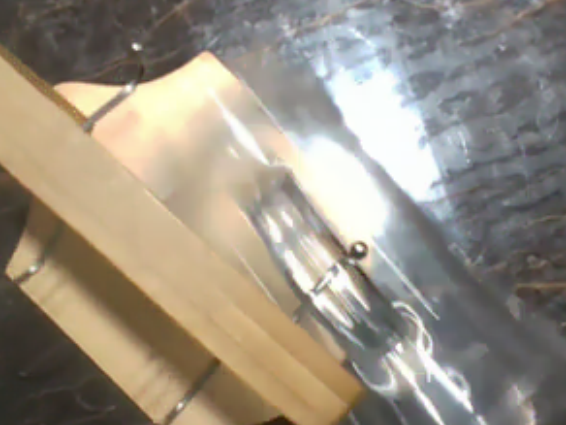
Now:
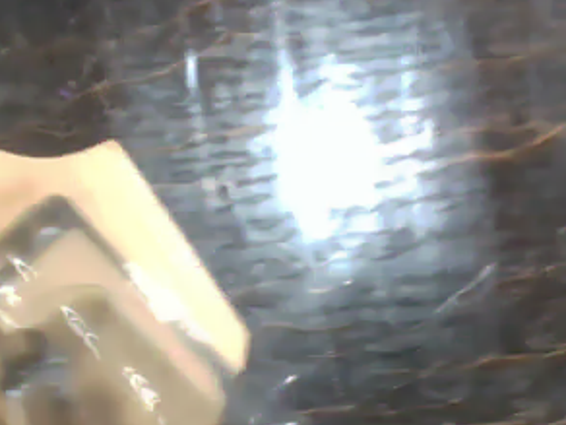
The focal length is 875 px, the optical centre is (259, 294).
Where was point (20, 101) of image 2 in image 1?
[106, 39]
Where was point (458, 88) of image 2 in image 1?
out of view
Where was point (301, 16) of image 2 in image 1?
out of view
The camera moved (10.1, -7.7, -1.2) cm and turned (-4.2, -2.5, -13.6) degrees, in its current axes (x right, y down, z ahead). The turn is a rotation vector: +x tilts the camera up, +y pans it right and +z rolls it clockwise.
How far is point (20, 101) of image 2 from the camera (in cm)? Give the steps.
Match in image 1: (106, 39)
Lens distortion: small
Without the rotation = (106, 39) rotated by (4.2, 2.5, 13.6) degrees = (214, -55)
Parallax in x = 214 − 20 = 194 px
Pixels from centre = 214 − 259 = -45 px
Depth = (focal length × move right − pixels from centre × move ahead) ÷ parallax = (875 × 10.1 − (-45) × (-1.2)) ÷ 194 = (8837.5 − 54) ÷ 194 = 8783.5 ÷ 194 = 45.3 cm
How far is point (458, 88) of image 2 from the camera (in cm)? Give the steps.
Match in image 1: out of view, so can't triangulate
Depth ≈ 44.3 cm
